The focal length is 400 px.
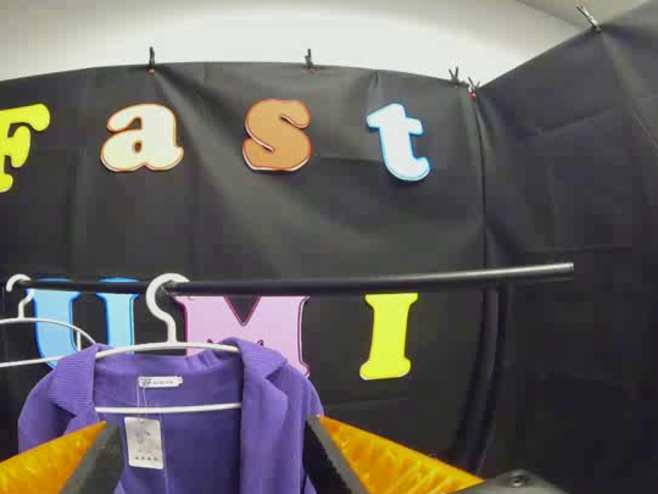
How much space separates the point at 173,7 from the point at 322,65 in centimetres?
79.1

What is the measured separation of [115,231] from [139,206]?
0.317 feet

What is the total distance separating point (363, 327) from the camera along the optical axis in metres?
1.027

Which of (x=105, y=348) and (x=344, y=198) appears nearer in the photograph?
(x=105, y=348)

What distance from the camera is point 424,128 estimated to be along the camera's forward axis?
48.12 inches

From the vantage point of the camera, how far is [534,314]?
1.069 meters

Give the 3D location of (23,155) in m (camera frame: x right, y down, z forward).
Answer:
(-0.811, -0.297, 0.799)

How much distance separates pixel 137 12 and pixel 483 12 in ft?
6.337

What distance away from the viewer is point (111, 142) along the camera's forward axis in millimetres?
903

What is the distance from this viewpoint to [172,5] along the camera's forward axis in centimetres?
130.3

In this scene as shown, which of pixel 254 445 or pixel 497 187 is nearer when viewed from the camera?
pixel 254 445

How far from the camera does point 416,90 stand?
1.259 meters

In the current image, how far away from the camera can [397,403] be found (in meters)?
1.028

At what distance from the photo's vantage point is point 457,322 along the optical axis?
111.0 centimetres

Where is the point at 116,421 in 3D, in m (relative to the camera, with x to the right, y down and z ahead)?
(-0.244, 0.251, 0.385)

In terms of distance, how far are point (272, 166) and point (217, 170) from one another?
150 mm

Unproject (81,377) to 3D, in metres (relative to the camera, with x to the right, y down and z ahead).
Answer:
(-0.258, 0.167, 0.340)

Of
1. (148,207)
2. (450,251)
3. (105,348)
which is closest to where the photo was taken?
(105,348)

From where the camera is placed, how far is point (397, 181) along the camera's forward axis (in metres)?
1.142

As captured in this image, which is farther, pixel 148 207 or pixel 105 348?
pixel 148 207

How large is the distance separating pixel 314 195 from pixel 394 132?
1.218 ft

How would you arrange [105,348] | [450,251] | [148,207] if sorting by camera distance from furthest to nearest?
[450,251], [148,207], [105,348]

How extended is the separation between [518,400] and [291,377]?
0.922m
